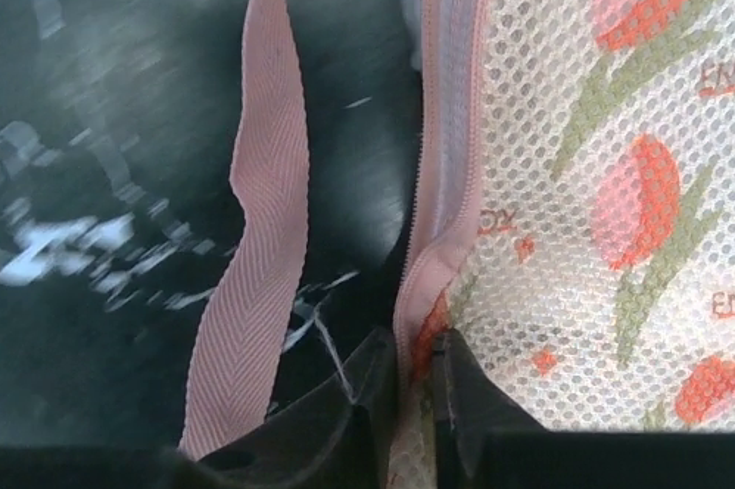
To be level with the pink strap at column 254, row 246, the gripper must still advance 0.3 in.
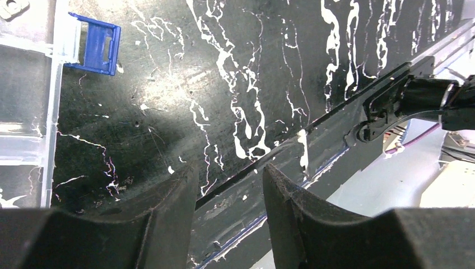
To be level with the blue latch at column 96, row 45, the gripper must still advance 1.4 in.
